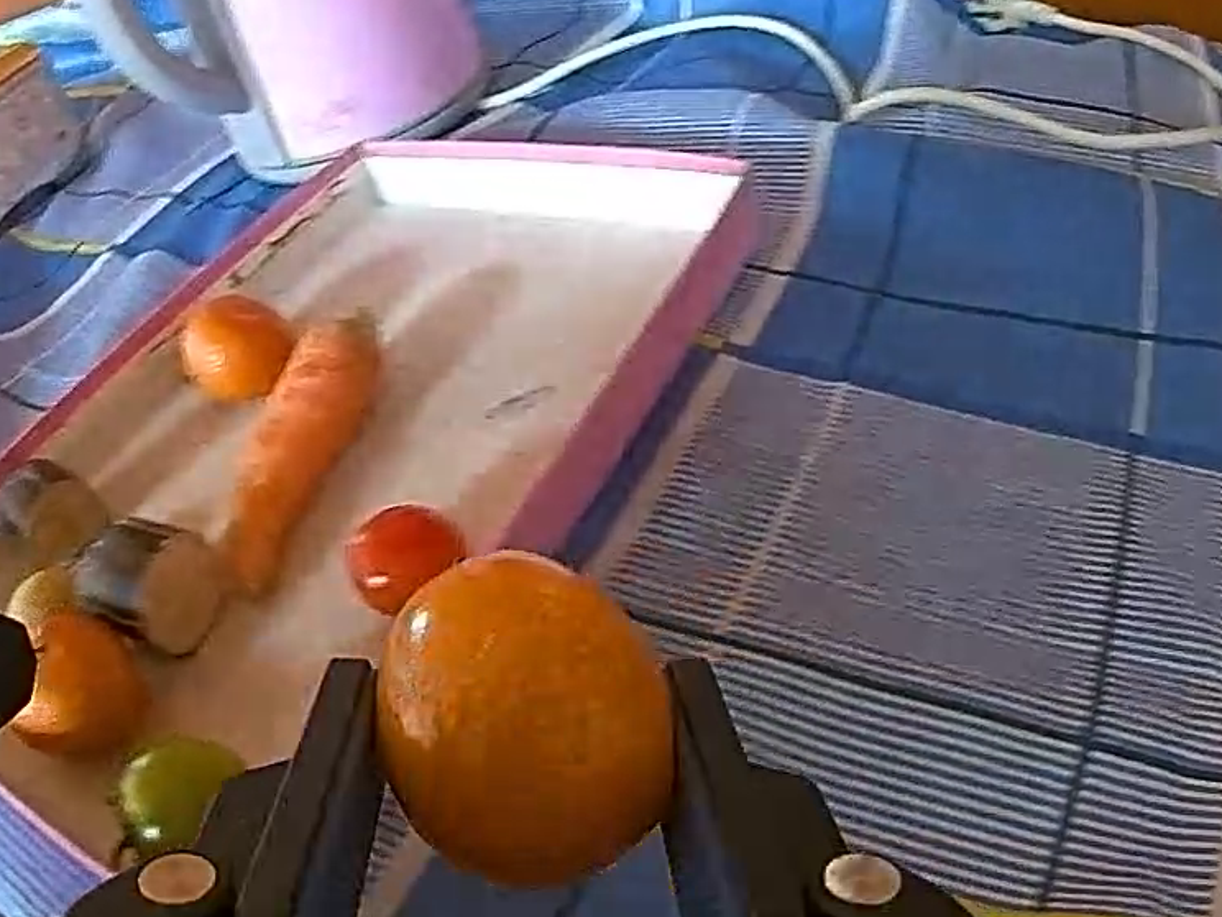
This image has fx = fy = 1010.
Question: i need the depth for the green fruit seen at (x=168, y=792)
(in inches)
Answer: About 8.0 in.

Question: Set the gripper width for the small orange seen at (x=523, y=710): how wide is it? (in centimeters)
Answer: About 3.2 cm, judging by the image.

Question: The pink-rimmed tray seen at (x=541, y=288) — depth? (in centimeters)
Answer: 36.1 cm.

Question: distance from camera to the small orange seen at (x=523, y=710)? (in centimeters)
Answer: Close to 9.9 cm.

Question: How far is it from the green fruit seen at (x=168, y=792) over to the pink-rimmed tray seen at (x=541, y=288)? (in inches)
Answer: Looks like 8.7 in.

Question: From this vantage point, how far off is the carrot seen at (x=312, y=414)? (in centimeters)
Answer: The carrot seen at (x=312, y=414) sits about 30.1 cm away.

